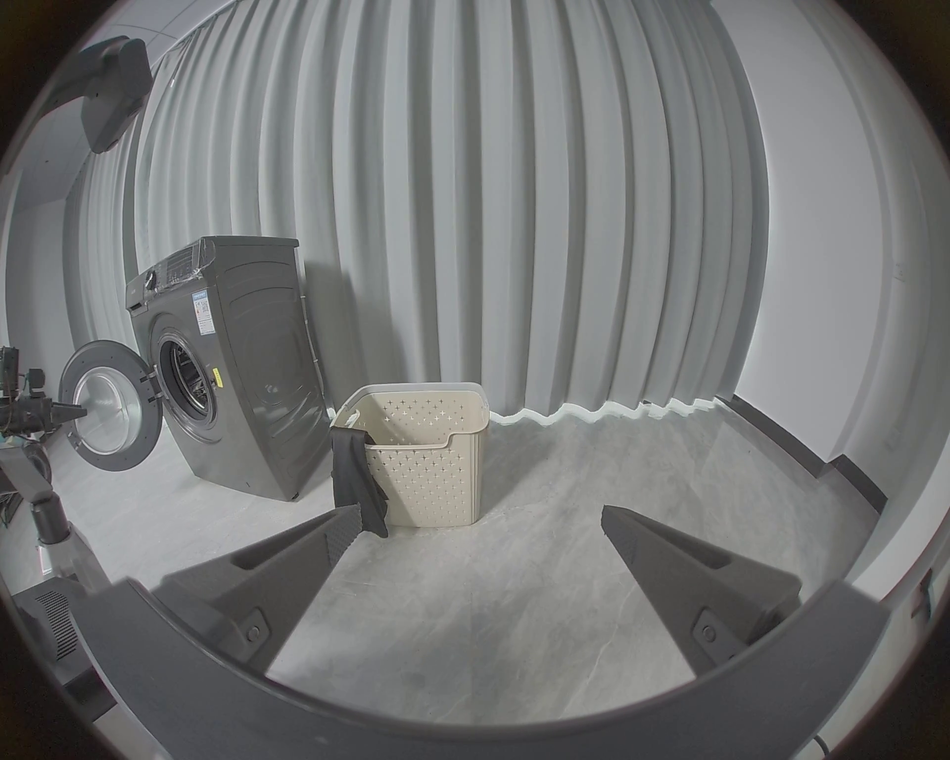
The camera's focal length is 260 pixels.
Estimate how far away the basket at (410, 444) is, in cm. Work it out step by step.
Real span ≈ 41.8 cm
Edge pixels: (410, 383), (410, 526)
Span in pixels = 526 − 383 = 143 px
Distance = focal length × real span / span in pixels = 260 × 41.8 / 143 = 76.0 cm
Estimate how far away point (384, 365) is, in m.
1.105
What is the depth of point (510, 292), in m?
0.965
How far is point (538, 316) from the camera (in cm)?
104.0
